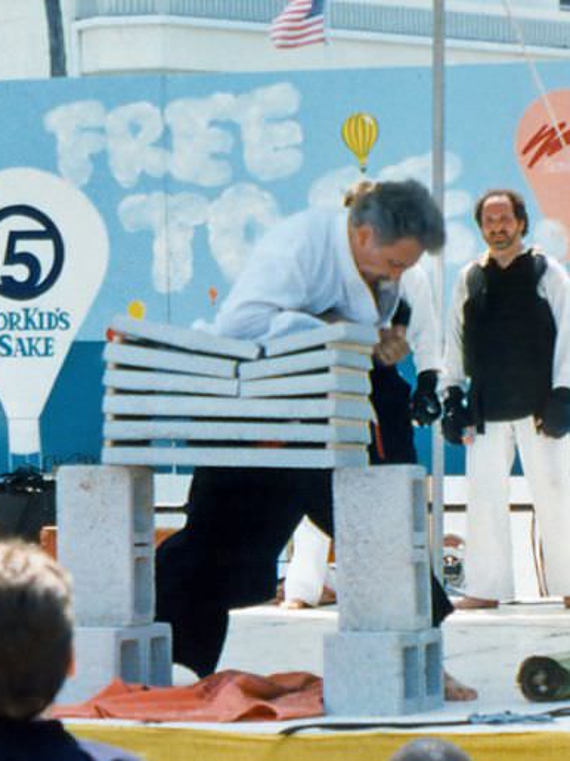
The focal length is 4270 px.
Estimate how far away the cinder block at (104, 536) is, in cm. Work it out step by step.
Endpoints: (104, 465), (104, 627)
True size ~ 34.3 cm
Size in pixels = 627 - 465 = 162 px
Depth = focal length * true size / size in pixels = 4270 * 34.3 / 162 = 904.1 cm
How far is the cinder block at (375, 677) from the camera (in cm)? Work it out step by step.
Endpoints: (323, 672), (442, 672)
True size ~ 23.9 cm
Size in pixels = 442 - 323 = 119 px
Depth = focal length * true size / size in pixels = 4270 * 23.9 / 119 = 857.6 cm
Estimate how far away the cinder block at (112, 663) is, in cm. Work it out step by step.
Endpoints: (62, 688), (171, 682)
True size ~ 23.3 cm
Size in pixels = sqrt((171 - 62)**2 + (688 - 682)**2) = 109 px
Depth = focal length * true size / size in pixels = 4270 * 23.3 / 109 = 912.8 cm
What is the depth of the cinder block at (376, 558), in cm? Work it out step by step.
Endpoints: (377, 466), (383, 632)
True size ~ 33.4 cm
Size in pixels = sqrt((383 - 377)**2 + (632 - 466)**2) = 166 px
Depth = focal length * true size / size in pixels = 4270 * 33.4 / 166 = 859.1 cm
